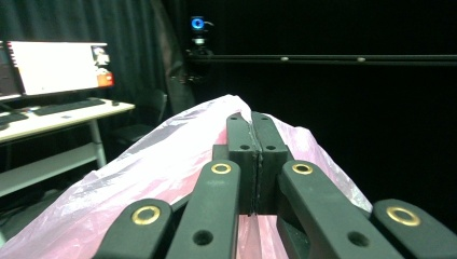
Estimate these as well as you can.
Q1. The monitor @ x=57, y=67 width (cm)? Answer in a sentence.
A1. The true width of the monitor @ x=57, y=67 is 35.6 centimetres.

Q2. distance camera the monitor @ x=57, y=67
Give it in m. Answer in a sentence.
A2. Along the camera's viewing axis, the monitor @ x=57, y=67 is 1.676 metres out.

